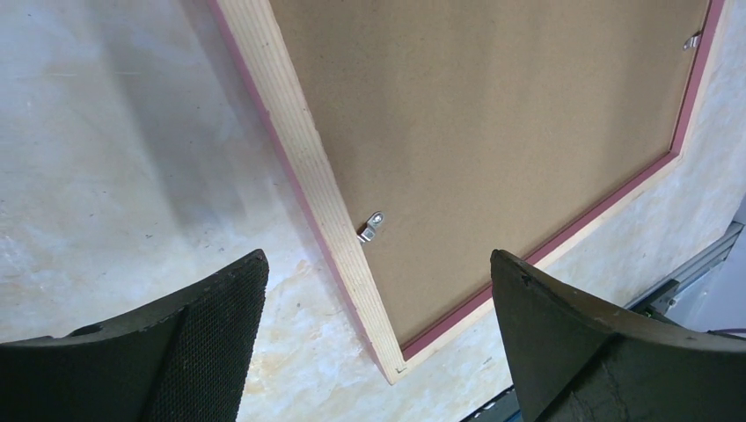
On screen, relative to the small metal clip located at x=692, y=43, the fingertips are lower.
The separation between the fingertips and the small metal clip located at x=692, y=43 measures 31.6 centimetres.
